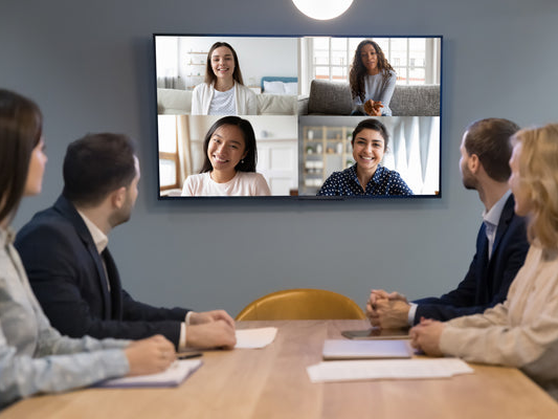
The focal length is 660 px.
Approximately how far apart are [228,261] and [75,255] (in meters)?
2.28

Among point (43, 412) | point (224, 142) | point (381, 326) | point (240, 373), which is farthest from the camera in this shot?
point (224, 142)

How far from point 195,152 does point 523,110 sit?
215 cm

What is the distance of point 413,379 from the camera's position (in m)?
1.66

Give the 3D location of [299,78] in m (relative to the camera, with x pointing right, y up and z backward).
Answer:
(0.13, 0.84, -4.19)

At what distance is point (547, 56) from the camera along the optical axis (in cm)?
428

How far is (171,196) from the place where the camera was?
13.8 feet

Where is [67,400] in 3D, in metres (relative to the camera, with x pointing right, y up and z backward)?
(-0.48, -0.43, -1.49)

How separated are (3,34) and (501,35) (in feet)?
10.6

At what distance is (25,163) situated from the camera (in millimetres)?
1558

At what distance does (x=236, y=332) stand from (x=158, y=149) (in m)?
2.11

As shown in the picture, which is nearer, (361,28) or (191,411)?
(191,411)

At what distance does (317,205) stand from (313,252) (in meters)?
0.31

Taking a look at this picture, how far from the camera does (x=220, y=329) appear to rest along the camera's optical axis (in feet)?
6.80

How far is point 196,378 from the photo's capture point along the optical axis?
1.72 meters

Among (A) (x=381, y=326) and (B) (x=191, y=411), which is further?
(A) (x=381, y=326)

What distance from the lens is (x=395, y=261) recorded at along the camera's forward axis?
4.34 m

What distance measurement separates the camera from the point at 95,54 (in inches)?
168

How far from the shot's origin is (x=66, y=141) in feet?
14.1

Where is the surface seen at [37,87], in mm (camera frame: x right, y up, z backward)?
(-1570, 792, -4264)

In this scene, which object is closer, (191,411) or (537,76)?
(191,411)

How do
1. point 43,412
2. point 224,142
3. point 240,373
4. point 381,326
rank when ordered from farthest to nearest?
point 224,142 > point 381,326 > point 240,373 > point 43,412

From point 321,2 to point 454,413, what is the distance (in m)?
1.83
